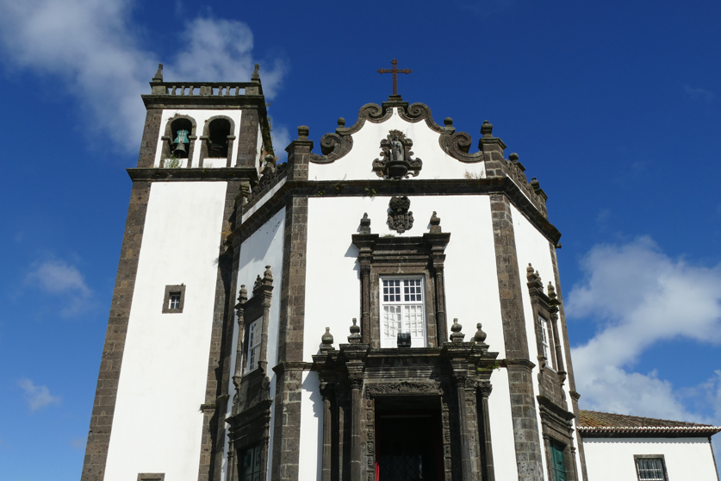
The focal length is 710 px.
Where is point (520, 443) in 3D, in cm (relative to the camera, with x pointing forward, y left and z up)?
(1625, -370, -468)

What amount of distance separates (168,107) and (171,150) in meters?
1.79

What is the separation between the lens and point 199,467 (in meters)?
19.6

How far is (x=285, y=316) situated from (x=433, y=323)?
3.79m

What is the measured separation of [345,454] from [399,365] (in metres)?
2.41

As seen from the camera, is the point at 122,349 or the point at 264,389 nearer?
the point at 264,389

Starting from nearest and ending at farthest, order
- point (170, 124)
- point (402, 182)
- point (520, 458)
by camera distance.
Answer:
point (520, 458) < point (402, 182) < point (170, 124)

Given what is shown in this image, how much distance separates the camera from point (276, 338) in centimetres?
1833

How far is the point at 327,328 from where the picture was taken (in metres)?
17.7

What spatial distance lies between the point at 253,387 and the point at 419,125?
28.5 ft

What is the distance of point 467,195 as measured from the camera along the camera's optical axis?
63.6ft

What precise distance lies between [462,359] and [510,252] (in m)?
3.53

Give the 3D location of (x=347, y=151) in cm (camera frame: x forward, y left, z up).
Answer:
(2023, 36, 254)

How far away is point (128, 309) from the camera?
861 inches

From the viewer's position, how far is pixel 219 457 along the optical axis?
19.2 metres

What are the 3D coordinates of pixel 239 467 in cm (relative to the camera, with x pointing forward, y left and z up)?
(1858, 316, -595)

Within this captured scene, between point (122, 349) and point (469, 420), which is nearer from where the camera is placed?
point (469, 420)

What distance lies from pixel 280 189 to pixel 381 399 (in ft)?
22.4

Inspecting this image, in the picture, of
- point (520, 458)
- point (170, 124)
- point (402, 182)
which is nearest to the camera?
point (520, 458)

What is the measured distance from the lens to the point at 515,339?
1740cm

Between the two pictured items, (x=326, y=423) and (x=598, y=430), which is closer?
(x=326, y=423)

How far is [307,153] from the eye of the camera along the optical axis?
66.5 ft

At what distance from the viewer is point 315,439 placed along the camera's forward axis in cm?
1662
